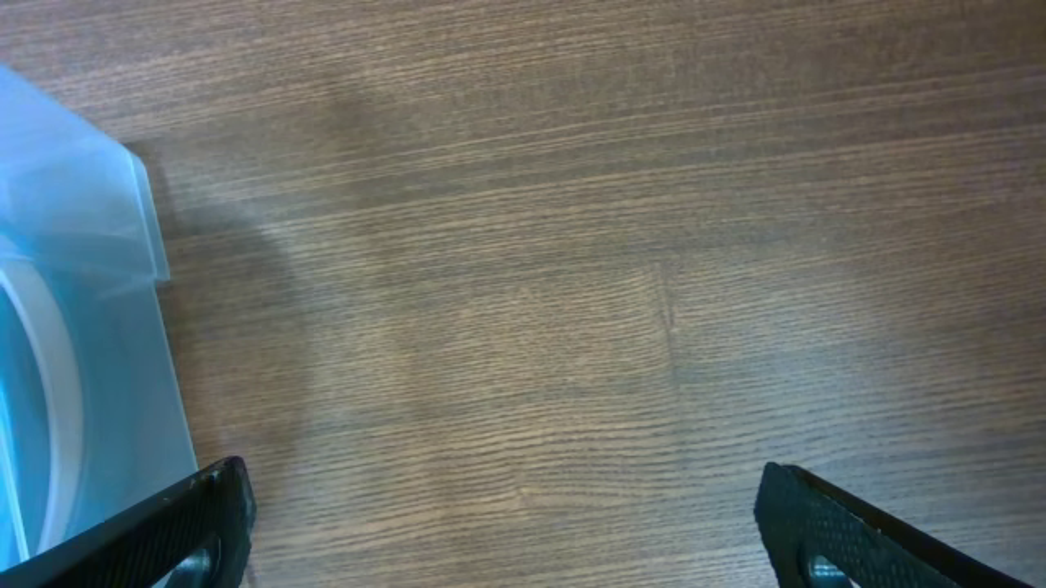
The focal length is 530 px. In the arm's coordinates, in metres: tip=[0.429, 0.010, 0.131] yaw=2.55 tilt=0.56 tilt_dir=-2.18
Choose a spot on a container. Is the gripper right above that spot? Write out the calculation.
Container: at (98, 278)
Where the gripper would land: (515, 413)
Gap right in the picture ~ -0.162 m
Gap up in the picture ~ 0.054 m
Picture right, in the arm's axes = (cos(yaw), sin(yaw)) = (cos(2.55), sin(2.55)) = (-0.830, 0.558)
Picture up, in the arm's axes = (-sin(yaw), cos(yaw)) = (-0.558, -0.830)
Move = gap right * picture right + gap up * picture up = -0.162 * (-0.830, 0.558) + 0.054 * (-0.558, -0.830) = (0.104, -0.135) m
New position = tip + move = (0.429, 0.010) + (0.104, -0.135) = (0.533, -0.125) m
Length of the move = sqrt(0.104**2 + (-0.135)**2) = 0.170 m
Lined up (within 0.02 m)? 0.170 >= 0.02, so no
